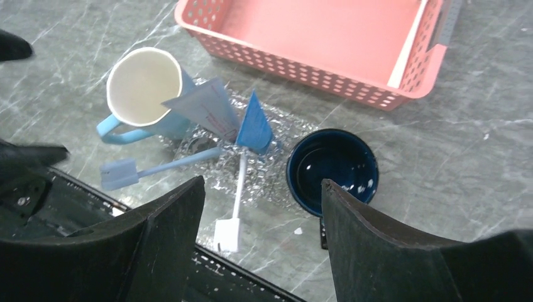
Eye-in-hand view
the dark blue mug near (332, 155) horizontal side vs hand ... Right
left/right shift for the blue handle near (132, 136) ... 15.8 centimeters to the left
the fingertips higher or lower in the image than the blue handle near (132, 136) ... Lower
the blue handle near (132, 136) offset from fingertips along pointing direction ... 13.4 centimeters
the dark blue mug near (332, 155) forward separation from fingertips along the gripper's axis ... 13.2 centimeters
